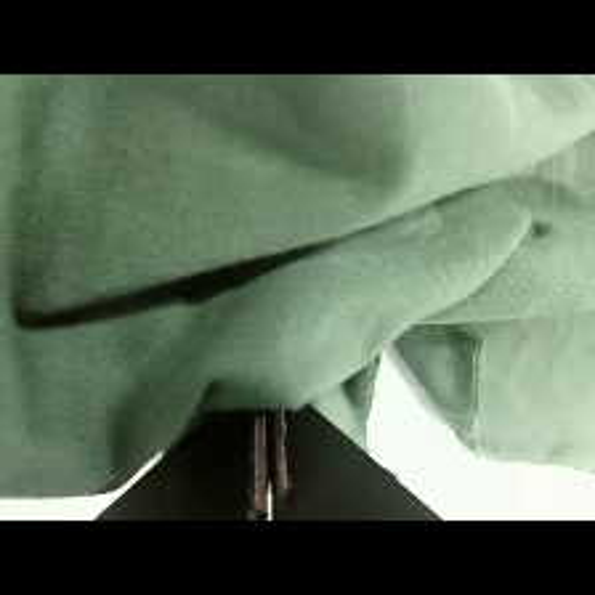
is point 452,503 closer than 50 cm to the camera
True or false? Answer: True
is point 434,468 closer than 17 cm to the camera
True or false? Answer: False
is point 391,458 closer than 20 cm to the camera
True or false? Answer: False
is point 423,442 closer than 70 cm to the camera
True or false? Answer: True
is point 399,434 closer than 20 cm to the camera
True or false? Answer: False
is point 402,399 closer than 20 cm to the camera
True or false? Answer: False
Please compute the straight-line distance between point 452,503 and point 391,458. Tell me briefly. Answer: Best guess: 8 cm.
